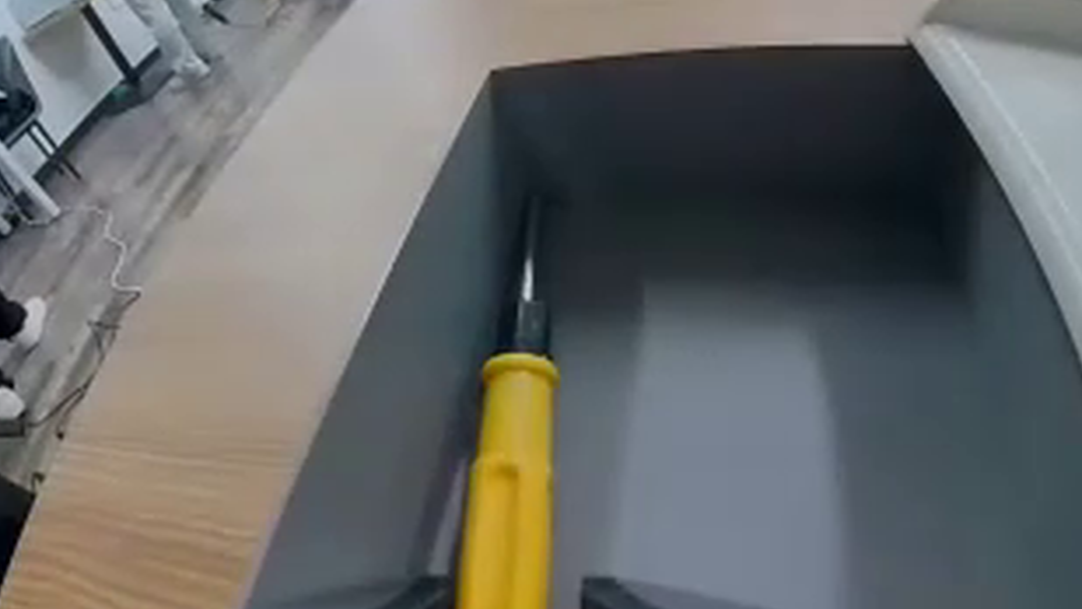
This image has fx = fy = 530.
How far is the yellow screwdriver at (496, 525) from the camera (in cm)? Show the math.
Physical size: about 2.0 cm
Opposite edges: (462, 523), (553, 530)
Apparent size = sqrt((553 - 462)^2 + (530 - 523)^2) = 91 px
Distance from the camera = focal length * physical size / apparent size = 530 * 2.0 / 91 = 11.6 cm
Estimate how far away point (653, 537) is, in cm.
11.2
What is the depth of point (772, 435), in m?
0.119
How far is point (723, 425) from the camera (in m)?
0.123
